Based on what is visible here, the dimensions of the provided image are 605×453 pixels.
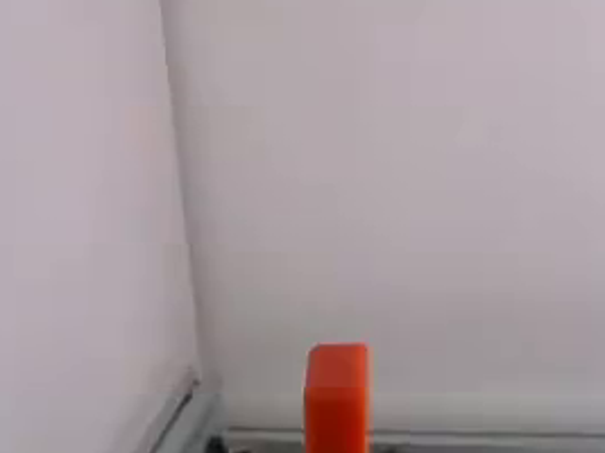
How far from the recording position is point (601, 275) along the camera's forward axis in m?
0.916

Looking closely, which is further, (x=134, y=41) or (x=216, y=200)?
(x=216, y=200)

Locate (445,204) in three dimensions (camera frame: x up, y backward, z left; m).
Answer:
(0.023, -0.927, -0.151)

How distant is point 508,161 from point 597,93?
111 mm

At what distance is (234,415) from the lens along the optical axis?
3.452ft

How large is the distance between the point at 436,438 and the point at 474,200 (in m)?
0.274

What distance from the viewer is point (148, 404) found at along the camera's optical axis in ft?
2.890

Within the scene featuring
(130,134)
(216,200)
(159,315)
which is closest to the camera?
(130,134)

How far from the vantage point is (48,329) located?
0.677 metres

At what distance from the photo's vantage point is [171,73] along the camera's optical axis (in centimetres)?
94.1

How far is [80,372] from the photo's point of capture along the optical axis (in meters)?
0.730

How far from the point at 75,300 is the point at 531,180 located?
46.4cm

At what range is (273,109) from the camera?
3.061ft

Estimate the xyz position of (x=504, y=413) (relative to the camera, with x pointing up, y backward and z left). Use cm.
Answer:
(-20.8, -99.0, -22.7)

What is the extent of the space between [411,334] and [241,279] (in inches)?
7.80

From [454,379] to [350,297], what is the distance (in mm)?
148

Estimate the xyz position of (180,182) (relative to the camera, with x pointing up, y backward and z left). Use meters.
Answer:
(0.049, -0.977, 0.132)

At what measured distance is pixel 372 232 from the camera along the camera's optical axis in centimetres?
95.3

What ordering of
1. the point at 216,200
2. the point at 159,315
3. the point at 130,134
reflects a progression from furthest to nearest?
the point at 216,200 > the point at 159,315 > the point at 130,134

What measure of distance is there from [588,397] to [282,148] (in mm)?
431

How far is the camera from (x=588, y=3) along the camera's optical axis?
831 millimetres

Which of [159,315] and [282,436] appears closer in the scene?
[159,315]

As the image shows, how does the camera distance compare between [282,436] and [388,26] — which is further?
[282,436]
